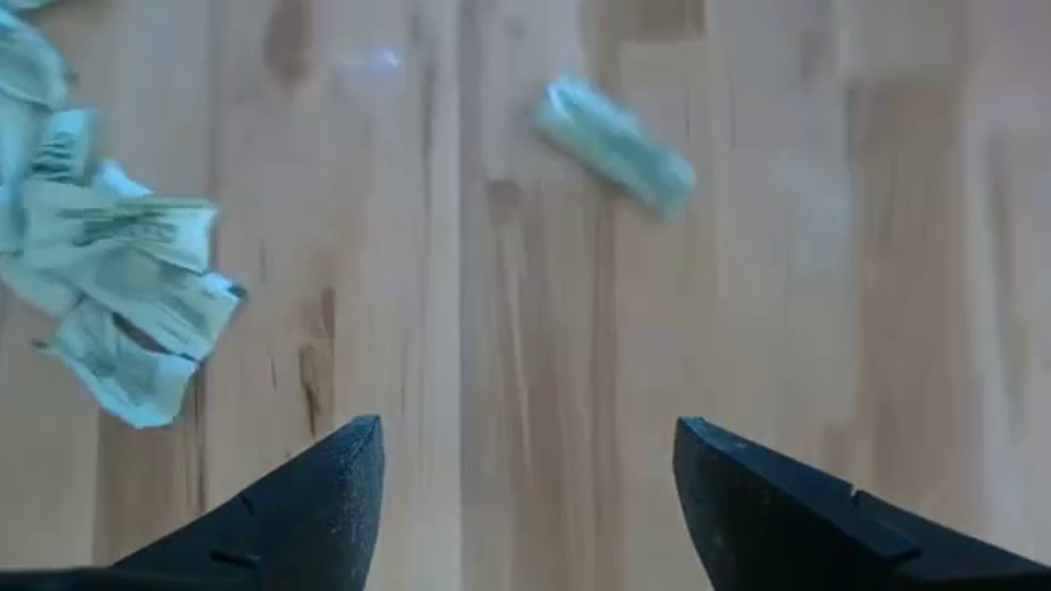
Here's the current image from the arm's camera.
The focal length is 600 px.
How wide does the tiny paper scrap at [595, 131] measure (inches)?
Roughly 0.9 in.

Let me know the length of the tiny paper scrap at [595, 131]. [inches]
Around 2.4 in long.

